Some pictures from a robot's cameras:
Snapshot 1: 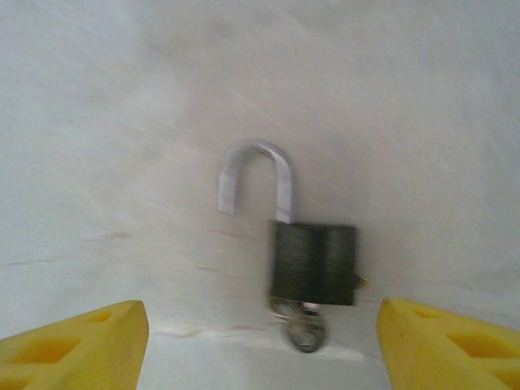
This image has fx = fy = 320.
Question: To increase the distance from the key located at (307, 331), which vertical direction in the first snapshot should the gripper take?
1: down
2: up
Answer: 2

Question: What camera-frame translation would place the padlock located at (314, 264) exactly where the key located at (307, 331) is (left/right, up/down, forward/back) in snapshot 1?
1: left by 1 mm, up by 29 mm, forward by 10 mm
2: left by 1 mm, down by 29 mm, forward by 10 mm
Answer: 2

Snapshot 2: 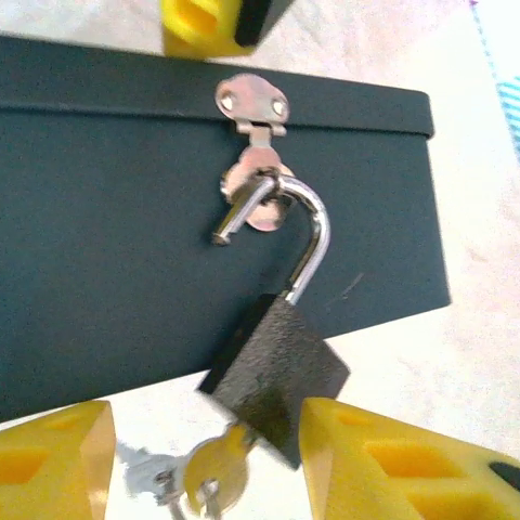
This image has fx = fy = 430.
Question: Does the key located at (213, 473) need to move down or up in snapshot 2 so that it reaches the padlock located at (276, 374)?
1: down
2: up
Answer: 2

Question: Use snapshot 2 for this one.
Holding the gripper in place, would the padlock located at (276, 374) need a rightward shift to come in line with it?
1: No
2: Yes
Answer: 1

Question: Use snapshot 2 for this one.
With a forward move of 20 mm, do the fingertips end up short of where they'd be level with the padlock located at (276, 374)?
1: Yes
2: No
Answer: 2

